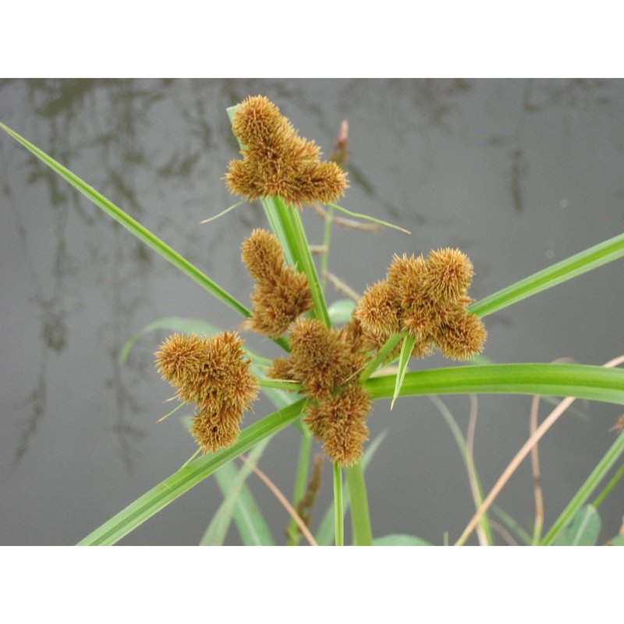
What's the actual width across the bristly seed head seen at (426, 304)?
1.2 in
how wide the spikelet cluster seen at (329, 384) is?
1.1 in
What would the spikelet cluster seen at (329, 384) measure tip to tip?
1.8 in
